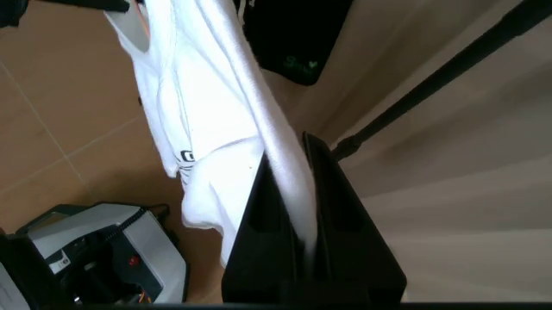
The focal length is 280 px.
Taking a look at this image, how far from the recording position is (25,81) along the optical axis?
1085 millimetres

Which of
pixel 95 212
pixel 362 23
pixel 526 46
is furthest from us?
pixel 95 212

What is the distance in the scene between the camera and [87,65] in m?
1.17

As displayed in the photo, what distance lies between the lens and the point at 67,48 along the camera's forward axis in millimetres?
1159

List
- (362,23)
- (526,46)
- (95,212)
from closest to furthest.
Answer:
(526,46) < (362,23) < (95,212)

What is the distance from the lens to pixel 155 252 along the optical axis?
0.90 meters

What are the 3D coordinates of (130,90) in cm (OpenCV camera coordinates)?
(-63.2, -29.0, 120.2)

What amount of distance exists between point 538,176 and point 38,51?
5.456ft

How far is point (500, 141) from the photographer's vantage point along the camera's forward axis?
52.9cm

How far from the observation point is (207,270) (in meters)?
1.14

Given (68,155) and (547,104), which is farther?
(68,155)

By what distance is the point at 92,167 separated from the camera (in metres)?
1.08

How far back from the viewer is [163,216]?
1.07 m

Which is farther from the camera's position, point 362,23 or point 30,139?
point 30,139

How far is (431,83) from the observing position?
0.30 meters

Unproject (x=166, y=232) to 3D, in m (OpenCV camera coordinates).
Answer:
(-0.369, 0.257, 0.933)

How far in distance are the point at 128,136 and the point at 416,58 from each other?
42.68 inches

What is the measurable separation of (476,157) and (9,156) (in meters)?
1.49

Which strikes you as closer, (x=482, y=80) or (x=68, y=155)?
(x=482, y=80)

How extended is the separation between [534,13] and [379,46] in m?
0.44

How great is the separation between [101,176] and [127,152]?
13.0 cm

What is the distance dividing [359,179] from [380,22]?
62.9cm

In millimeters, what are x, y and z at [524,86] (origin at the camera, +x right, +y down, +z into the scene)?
(399, -114, 438)
